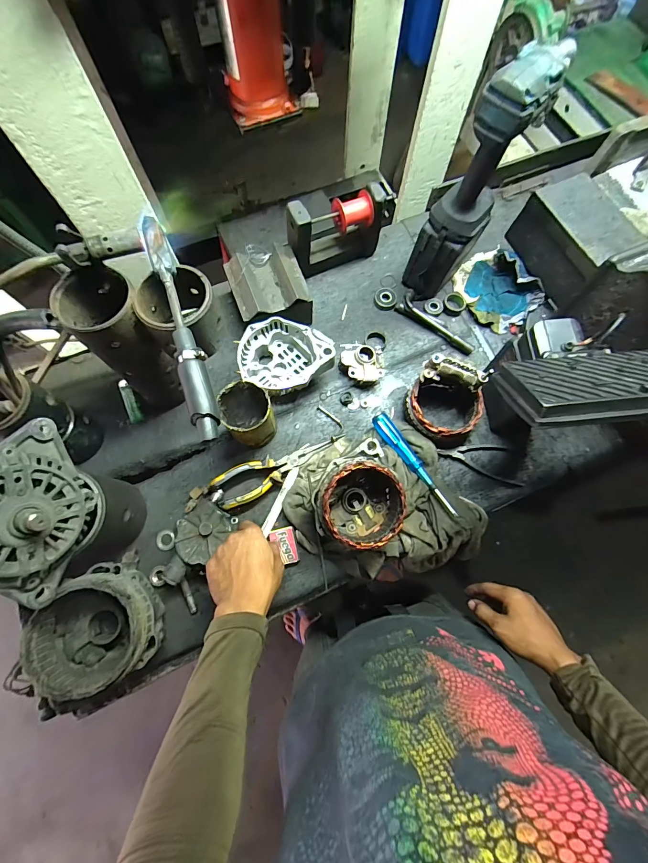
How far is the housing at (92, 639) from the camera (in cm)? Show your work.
Opposite edges: (22, 673), (157, 593)
True span across the view ≈ 19.7 cm
Span in the image = √((157 - 22)² + (673 - 593)²) = 157 px
Focal length ≈ 360 px
Distance from the camera = focal length × true span / span in the image = 360 × 19.7 / 157 = 45.2 cm
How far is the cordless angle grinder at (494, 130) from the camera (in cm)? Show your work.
Opposite edges: (562, 39), (418, 299)
True span across the view ≈ 44.7 cm
Span in the image = √((562 - 418)² + (299 - 39)²) = 297 px
Distance from the camera = focal length × true span / span in the image = 360 × 44.7 / 297 = 54.2 cm
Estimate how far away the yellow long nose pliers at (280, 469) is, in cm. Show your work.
Opposite edges: (210, 496), (340, 436)
True span across the view ≈ 22.7 cm
Span in the image = √((340 - 210)² + (496 - 436)²) = 143 px
Distance from the camera = focal length × true span / span in the image = 360 × 22.7 / 143 = 57.1 cm
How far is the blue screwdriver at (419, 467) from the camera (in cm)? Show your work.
Opposite edges: (375, 415), (457, 517)
True span across the view ≈ 20.5 cm
Span in the image = √((457 - 375)² + (517 - 415)²) = 131 px
Distance from the camera = focal length × true span / span in the image = 360 × 20.5 / 131 = 56.3 cm
